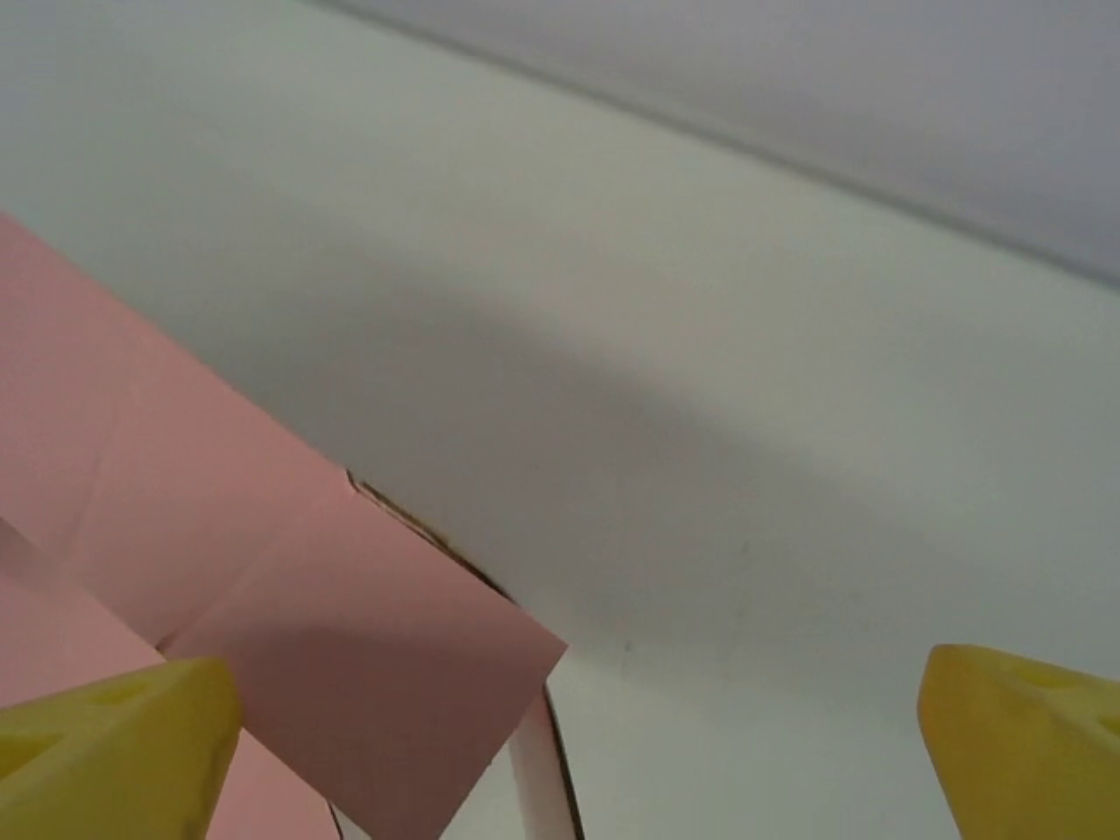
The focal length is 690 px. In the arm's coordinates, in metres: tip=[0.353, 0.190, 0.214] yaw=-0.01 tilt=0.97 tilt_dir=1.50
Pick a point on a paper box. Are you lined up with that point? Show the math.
Paper box: at (387, 672)
Spot straight below the gripper: (523, 759)
Gap right in the picture ≈ -0.026 m
Gap up in the picture ≈ 0.003 m
Picture right, in the arm's axes = (cos(yaw), sin(yaw)) = (cos(-0.01), sin(-0.01)) = (1.000, -0.010)
Picture up, in the arm's axes = (-sin(yaw), cos(yaw)) = (0.010, 1.000)
Move = gap right × picture right + gap up × picture up = -0.026 × (1.000, -0.010) + 0.003 × (0.010, 1.000) = (-0.026, 0.003) m
New position = tip + move = (0.353, 0.190) + (-0.026, 0.003) = (0.327, 0.193) m
Length of the move = √((-0.026)² + 0.003²) = 0.026 m
Lined up (within 0.02 m)? 0.026 ≥ 0.02, so no
